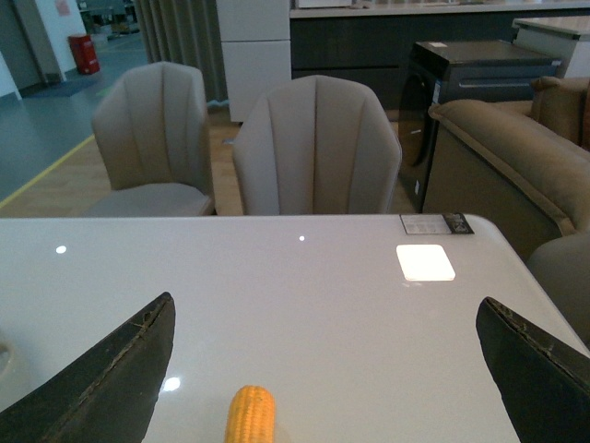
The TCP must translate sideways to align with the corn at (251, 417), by fifty-two millimetres to the left.
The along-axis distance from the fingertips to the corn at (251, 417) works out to one hundred forty-four millimetres.
